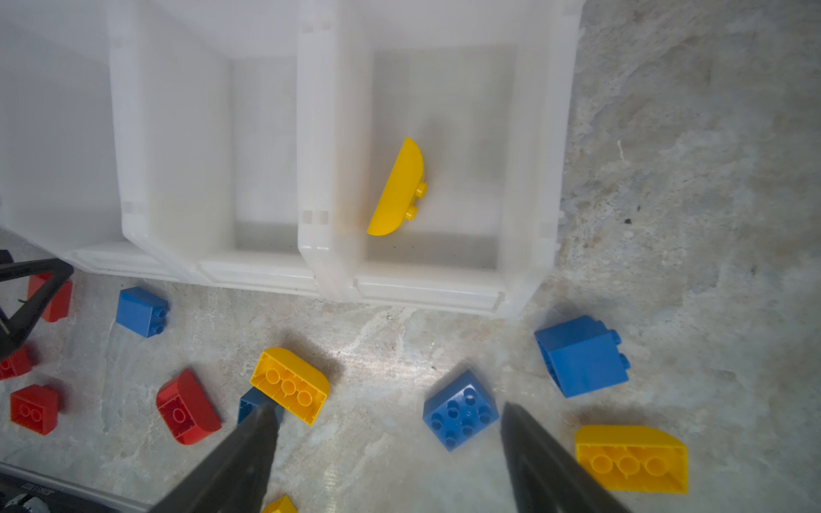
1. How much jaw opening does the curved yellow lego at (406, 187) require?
The curved yellow lego at (406, 187): about 2.2 centimeters.
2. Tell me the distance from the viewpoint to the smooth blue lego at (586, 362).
I'd estimate 18.3 centimeters.
